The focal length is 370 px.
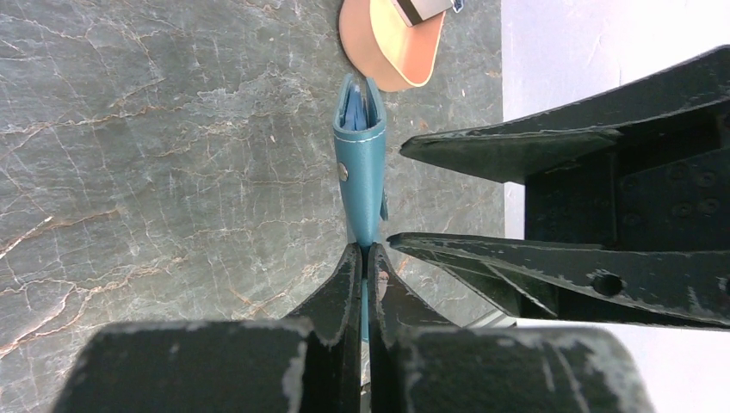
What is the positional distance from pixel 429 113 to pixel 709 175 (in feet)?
1.119

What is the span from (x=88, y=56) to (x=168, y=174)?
0.233 feet

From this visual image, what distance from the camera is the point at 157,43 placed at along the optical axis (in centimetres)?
21.8

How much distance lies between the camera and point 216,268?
0.245 m

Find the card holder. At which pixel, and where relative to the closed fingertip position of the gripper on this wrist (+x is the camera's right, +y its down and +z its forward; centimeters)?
[361,163], offset (-0.1, -3.3, -2.5)

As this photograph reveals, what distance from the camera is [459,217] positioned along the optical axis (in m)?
0.509

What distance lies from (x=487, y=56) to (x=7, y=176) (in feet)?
1.932

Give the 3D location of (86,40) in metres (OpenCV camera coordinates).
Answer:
(-0.148, -0.087, 0.192)

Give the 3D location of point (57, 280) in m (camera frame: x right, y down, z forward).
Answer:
(-0.156, 0.036, 0.183)

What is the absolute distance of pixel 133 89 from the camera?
0.208 meters

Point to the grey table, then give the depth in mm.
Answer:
(154, 172), 217 mm

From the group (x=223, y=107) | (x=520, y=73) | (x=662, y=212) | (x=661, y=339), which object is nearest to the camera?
(x=662, y=212)

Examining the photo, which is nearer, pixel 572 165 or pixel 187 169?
pixel 572 165

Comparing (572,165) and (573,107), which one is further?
(572,165)

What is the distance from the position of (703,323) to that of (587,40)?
1.947 feet

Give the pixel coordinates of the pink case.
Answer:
[387, 52]

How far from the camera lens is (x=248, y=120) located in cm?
26.3

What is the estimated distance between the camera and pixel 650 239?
0.140 metres

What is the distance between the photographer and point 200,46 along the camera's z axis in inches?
9.33

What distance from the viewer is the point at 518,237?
0.650 meters
